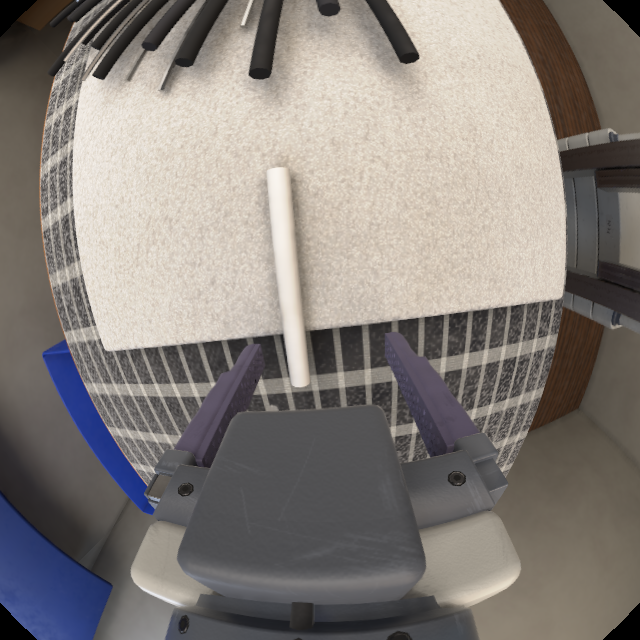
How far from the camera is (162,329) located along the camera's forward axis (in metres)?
0.199

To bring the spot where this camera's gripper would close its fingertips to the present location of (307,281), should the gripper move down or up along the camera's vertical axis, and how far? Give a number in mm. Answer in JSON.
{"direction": "up", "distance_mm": 48}

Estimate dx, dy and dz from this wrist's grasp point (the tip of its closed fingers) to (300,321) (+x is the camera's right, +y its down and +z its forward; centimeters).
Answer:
(-1.6, -1.9, 1.4)

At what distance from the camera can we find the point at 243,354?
5.94 inches

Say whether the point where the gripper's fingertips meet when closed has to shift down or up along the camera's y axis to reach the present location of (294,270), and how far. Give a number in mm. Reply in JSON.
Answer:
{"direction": "up", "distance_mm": 53}

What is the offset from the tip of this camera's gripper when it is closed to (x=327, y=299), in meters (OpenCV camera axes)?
(0.003, -0.035, 0.022)

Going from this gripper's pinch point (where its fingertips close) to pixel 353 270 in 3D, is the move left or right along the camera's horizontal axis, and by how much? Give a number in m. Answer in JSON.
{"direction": "right", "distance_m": 0.022}

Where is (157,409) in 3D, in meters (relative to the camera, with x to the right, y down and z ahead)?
(-0.190, 0.105, 0.247)

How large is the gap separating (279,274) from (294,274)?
0.010m

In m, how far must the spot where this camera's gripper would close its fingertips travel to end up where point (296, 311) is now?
0.033

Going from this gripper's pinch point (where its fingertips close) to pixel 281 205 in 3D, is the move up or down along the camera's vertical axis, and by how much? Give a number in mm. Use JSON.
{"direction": "up", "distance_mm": 93}

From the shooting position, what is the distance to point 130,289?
0.187 meters

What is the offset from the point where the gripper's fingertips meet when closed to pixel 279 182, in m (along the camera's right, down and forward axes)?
(-0.028, -0.108, -0.019)

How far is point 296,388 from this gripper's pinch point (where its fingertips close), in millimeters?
81

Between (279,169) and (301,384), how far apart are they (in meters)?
0.156

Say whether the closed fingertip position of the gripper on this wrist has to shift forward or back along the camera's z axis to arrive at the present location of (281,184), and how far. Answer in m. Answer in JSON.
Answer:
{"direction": "back", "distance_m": 0.019}

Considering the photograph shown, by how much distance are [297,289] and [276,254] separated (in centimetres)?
2.8

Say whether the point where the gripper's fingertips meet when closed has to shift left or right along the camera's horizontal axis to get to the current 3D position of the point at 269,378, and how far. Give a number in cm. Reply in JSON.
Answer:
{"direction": "left", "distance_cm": 4.8}

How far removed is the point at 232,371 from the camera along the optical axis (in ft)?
0.428

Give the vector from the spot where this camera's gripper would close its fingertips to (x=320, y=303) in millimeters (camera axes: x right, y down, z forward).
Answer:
(-2, -32, 23)
